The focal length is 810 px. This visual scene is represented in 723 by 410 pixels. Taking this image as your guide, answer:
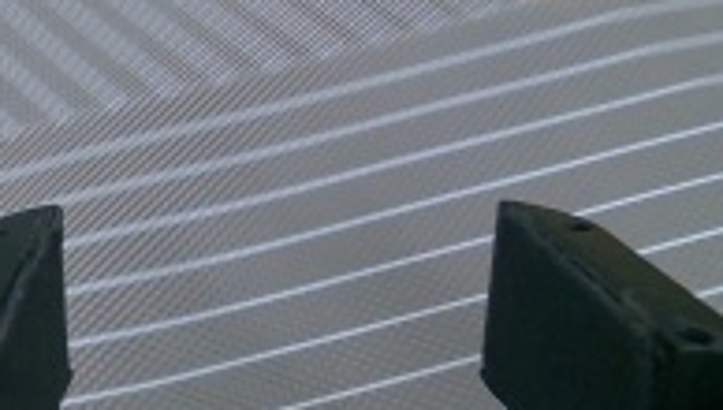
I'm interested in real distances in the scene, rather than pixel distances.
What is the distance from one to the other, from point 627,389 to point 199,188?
0.456ft

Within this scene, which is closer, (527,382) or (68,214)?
(527,382)

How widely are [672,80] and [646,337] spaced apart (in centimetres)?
16.6

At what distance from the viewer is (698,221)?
20.9 cm

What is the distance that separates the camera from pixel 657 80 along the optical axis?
22.9 cm

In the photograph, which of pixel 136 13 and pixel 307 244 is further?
pixel 136 13

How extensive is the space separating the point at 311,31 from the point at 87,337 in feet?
0.344

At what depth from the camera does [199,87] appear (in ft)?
0.711

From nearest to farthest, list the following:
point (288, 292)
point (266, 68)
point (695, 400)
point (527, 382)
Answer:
1. point (695, 400)
2. point (527, 382)
3. point (288, 292)
4. point (266, 68)

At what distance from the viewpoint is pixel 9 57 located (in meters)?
0.216

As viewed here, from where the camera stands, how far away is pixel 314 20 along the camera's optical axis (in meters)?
0.231

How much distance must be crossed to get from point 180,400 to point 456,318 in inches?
2.56

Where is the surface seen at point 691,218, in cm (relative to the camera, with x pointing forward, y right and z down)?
(20.9, 7.6, 0.3)

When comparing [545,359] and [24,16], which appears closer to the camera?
[545,359]

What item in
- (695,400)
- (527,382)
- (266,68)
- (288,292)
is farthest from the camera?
(266,68)

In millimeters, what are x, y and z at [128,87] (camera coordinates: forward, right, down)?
(215, -64, -32)

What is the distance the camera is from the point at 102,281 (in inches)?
7.36

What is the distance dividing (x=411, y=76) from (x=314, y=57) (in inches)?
1.05

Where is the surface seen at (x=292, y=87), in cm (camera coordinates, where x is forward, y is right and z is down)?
(21.9, -1.9, -3.2)

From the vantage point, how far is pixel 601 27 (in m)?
0.237

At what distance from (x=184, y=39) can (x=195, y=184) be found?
0.048 meters

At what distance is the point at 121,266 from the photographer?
0.189 m

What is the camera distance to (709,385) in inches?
3.02
